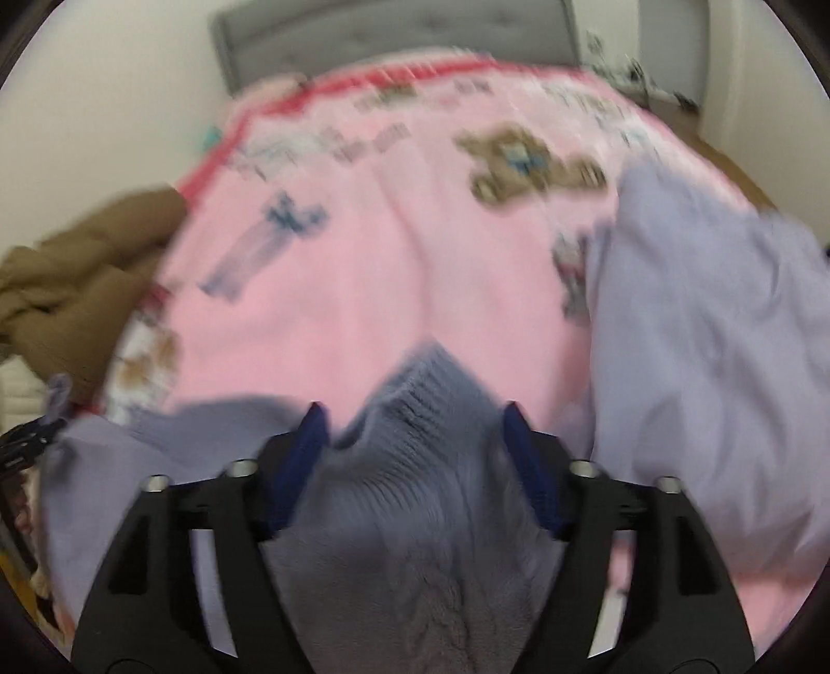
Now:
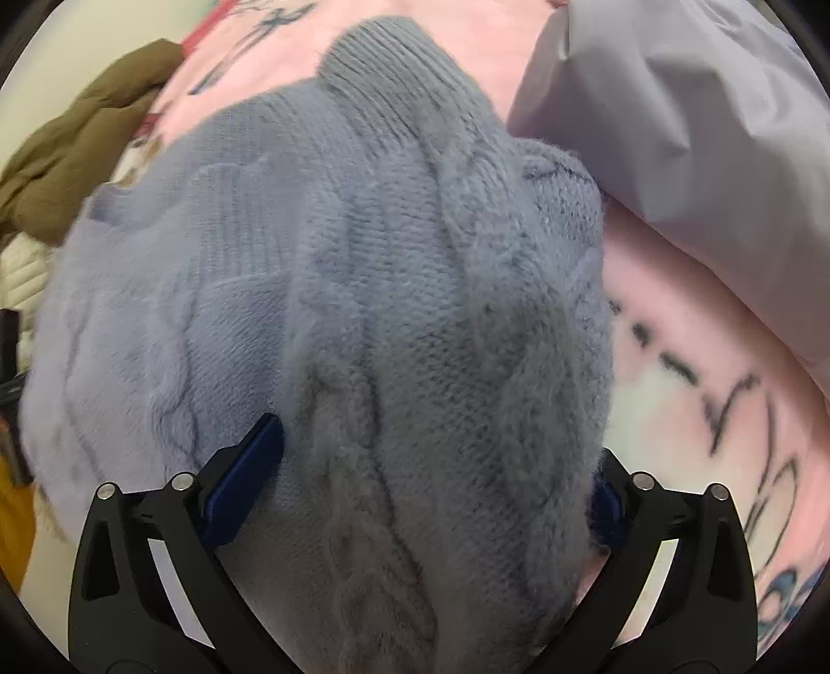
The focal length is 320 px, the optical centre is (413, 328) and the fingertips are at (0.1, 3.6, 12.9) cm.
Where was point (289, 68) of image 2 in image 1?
[313, 324]
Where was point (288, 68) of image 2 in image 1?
[311, 323]
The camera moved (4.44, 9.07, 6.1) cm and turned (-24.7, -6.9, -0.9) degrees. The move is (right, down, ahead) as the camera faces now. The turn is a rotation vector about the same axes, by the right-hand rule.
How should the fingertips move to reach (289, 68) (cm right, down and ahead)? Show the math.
Match in image 1: (313, 324)
Lens distortion: too large to triangulate
Depth by eye ≈ 17.6 cm
Right of the camera ≈ -9.9 cm
Down from the camera ≈ -20.7 cm
Offset = (right, down, depth) - fingertips = (-9.9, -20.7, 17.6) - (0.1, 3.6, 12.9) = (-10.0, -24.3, 4.7) cm
Between the fingers? no
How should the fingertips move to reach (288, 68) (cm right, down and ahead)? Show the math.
Match in image 1: (311, 323)
Lens distortion: too large to triangulate
Depth by eye ≈ 17.7 cm
Right of the camera ≈ -10.0 cm
Down from the camera ≈ -20.9 cm
Offset = (right, down, depth) - fingertips = (-10.0, -20.9, 17.7) - (0.1, 3.6, 12.9) = (-10.1, -24.5, 4.8) cm
Between the fingers? no
